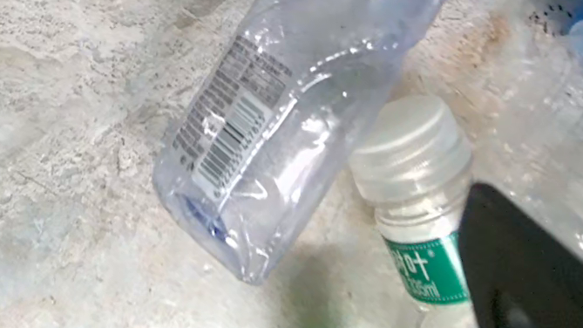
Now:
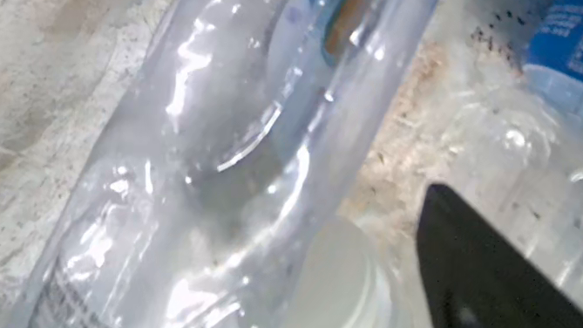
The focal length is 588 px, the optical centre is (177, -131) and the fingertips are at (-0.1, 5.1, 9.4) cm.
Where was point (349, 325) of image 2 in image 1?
[417, 134]
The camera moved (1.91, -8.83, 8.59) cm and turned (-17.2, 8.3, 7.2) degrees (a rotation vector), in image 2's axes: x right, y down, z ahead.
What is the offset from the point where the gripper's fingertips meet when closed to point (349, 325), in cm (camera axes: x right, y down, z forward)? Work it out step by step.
In image 1: (417, 134)
Lens distortion: small
With the camera's turn undone = (417, 134) rotated by (17.2, -8.3, -7.2) degrees = (326, -88)
Shift in y = -88 - 325 = -413 px
Pixels from centre = -88 - (-131) = 43 px
Depth = (focal length * move down - pixels from centre * move ahead) / shift = (588 * (-8.83) - 43 * 8.59) / (-413) = (-5192.04 - 369.37) / (-413) = -5561.41 / (-413) = 13.5 cm
Right of the camera ~ 4.0 cm
Down from the camera ~ 9.8 cm
Offset = (right, down, depth) - fingertips = (4.0, 9.8, 13.5) - (-0.1, 5.1, 9.4) = (4.1, 4.7, 4.1) cm
Would the fingertips close on that exact spot? no
